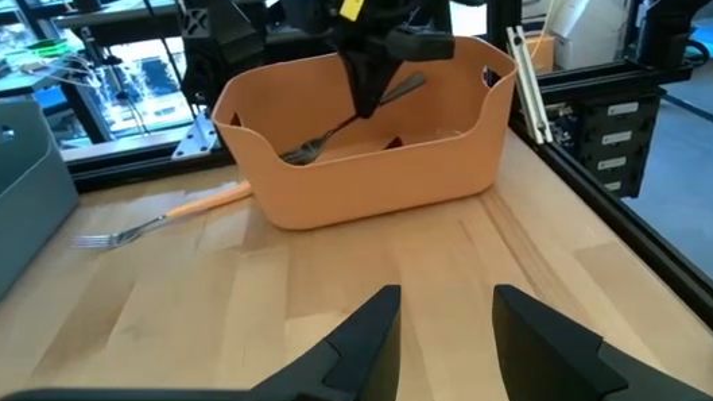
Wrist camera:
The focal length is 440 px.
Should an alarm that triggers when the thin dark metal utensil at pixel [313, 147] is left of the gripper in the camera view stay silent?
=> no
If the gripper sweeps from the far right of the camera view to the far left, does it pass the thin dark metal utensil at pixel [313, 147] before or after passing its current position?
=> after
